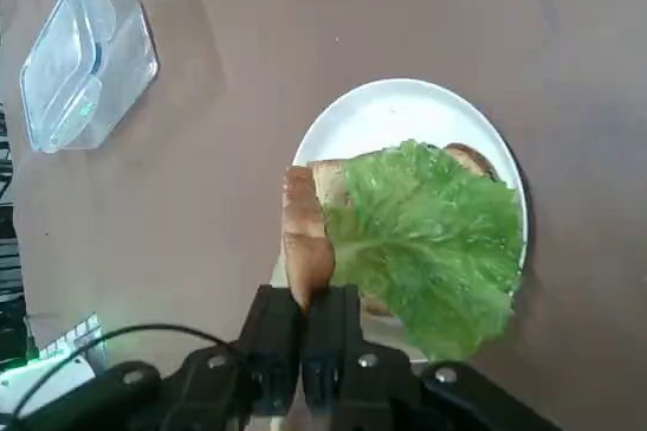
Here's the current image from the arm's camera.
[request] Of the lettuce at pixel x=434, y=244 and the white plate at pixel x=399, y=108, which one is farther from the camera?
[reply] the white plate
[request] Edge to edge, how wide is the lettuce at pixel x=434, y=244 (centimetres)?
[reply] about 12.4 centimetres
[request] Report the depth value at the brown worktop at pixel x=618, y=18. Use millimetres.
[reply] about 243 millimetres
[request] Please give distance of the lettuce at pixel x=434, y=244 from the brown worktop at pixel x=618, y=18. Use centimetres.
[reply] about 15.7 centimetres
